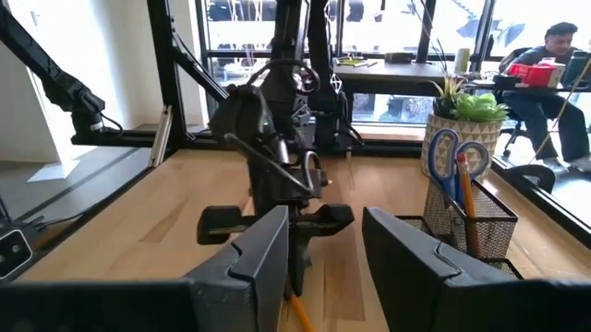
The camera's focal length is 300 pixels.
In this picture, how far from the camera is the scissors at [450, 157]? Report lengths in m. The camera is 0.37 m from the scissors at [450, 157].
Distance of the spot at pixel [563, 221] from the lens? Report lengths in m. I'd estimate 0.45 m.
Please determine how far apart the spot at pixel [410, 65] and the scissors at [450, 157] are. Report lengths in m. The distance is about 0.95 m.
